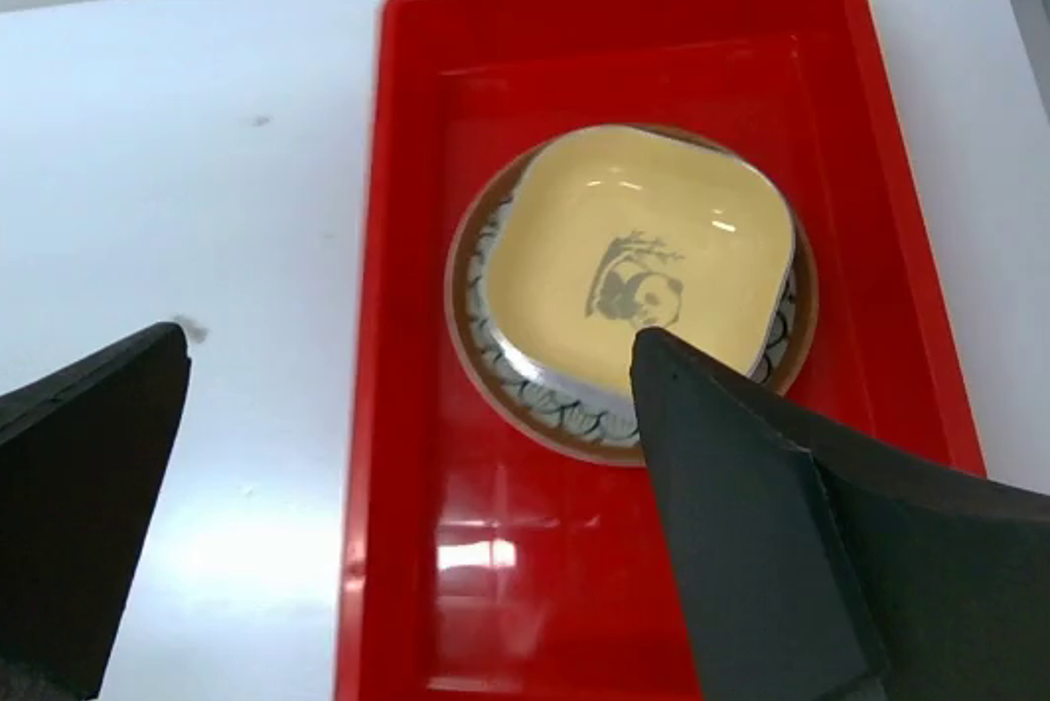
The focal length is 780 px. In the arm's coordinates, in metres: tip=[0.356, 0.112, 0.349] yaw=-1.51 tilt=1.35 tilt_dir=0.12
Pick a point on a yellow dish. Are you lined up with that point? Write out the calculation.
Yellow dish: pixel (636, 230)
Where the gripper would land if lowered vertically: (568, 533)
Offset right in the picture ≈ 0.054 m
Offset up in the picture ≈ 0.153 m
Picture right, in the arm's axes = (cos(yaw), sin(yaw)) = (cos(-1.51), sin(-1.51)) = (0.061, -0.998)
Picture up, in the arm's axes = (-sin(yaw), cos(yaw)) = (0.998, 0.061)
Move = offset right × picture right + offset up × picture up = 0.054 × (0.061, -0.998) + 0.153 × (0.998, 0.061) = (0.156, -0.045) m
New position = tip + move = (0.356, 0.112) + (0.156, -0.045) = (0.512, 0.067) m
Distance to move = √(0.156² + (-0.045)²) = 0.162 m
Lined up (within 0.02 m)? 0.162 ≥ 0.02, so no
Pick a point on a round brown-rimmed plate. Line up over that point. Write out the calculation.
Round brown-rimmed plate: pixel (573, 427)
Where the gripper would land if lowered vertically: (568, 533)
Offset right in the picture ≈ 0.009 m
Offset up in the picture ≈ 0.051 m
Picture right, in the arm's axes = (cos(yaw), sin(yaw)) = (cos(-1.51), sin(-1.51)) = (0.061, -0.998)
Picture up, in the arm's axes = (-sin(yaw), cos(yaw)) = (0.998, 0.061)
Move = offset right × picture right + offset up × picture up = 0.009 × (0.061, -0.998) + 0.051 × (0.998, 0.061) = (0.051, -0.006) m
New position = tip + move = (0.356, 0.112) + (0.051, -0.006) = (0.407, 0.106) m
Distance to move = √(0.051² + (-0.006)²) = 0.051 m
Lined up before moving (within 0.02 m)? 0.051 ≥ 0.02, so no
